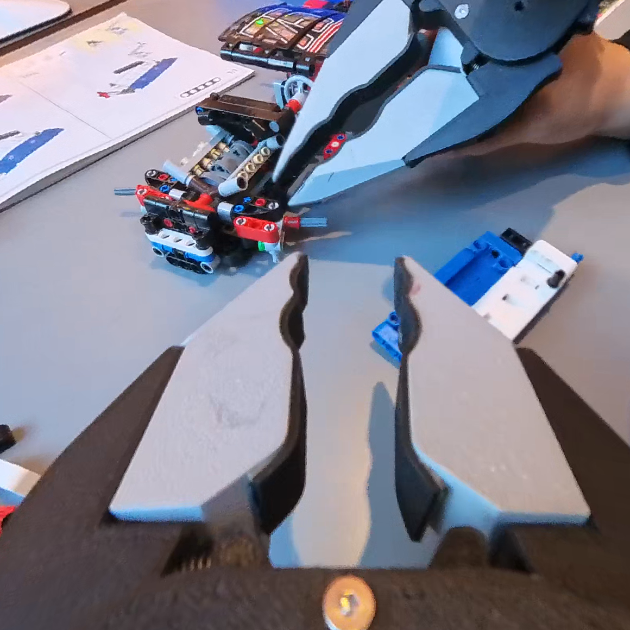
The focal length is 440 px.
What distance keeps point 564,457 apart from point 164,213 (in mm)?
212

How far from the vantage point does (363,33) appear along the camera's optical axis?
0.641 ft

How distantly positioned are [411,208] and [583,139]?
0.140 m

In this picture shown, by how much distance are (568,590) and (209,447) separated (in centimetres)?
5.5

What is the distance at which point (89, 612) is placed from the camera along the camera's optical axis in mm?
56

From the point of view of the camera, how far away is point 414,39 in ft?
0.617

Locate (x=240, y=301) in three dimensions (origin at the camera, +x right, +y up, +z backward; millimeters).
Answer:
(-17, 3, -110)

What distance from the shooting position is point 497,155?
28.0cm

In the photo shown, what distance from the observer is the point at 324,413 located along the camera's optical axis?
188mm

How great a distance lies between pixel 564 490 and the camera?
6.4 cm

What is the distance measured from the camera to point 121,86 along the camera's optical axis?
375mm

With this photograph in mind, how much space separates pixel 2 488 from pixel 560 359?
8.93 inches

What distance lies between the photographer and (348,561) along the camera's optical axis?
155 mm

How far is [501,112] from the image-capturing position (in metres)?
0.175

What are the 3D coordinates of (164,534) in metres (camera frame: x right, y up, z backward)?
(-0.020, -0.030, -0.064)

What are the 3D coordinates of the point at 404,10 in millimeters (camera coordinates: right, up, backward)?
(41, 136, -187)

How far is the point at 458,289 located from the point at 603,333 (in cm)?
6.9
